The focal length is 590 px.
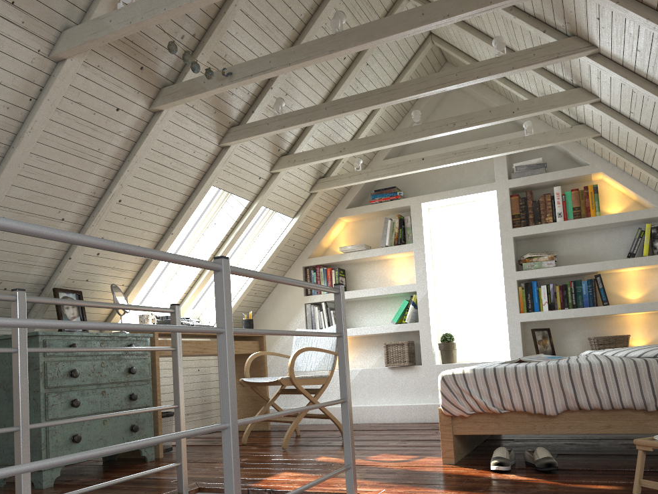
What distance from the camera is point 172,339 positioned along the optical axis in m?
2.57

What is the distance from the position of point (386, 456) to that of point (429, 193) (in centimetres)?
263

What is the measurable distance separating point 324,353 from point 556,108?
6.83ft

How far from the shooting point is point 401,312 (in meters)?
4.86

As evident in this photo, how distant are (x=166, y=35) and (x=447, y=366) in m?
3.07

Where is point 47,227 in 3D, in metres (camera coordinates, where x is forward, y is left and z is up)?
(1.10, 0.52, 0.03)

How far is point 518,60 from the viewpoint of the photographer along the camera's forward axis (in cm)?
297

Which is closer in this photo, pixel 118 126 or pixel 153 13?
pixel 153 13

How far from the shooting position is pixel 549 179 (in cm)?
449

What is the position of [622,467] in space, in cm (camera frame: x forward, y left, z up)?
(239, -125, -93)

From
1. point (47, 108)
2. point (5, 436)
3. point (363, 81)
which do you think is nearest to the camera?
point (47, 108)

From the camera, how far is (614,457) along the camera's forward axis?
2.63m

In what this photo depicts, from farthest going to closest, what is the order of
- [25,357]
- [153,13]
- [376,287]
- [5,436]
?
1. [376,287]
2. [5,436]
3. [153,13]
4. [25,357]

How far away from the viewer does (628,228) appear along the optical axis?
4.39 meters

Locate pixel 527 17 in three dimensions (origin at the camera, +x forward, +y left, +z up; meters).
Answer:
(3.03, -0.97, 1.11)

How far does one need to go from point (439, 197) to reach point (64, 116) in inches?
115

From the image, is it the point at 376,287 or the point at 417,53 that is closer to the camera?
the point at 417,53

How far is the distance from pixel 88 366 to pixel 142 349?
36.3 inches

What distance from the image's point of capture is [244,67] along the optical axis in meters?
2.91

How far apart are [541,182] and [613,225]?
0.61 m

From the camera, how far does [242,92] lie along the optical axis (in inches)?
140

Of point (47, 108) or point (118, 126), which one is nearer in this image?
point (47, 108)

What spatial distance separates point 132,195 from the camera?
3429 millimetres
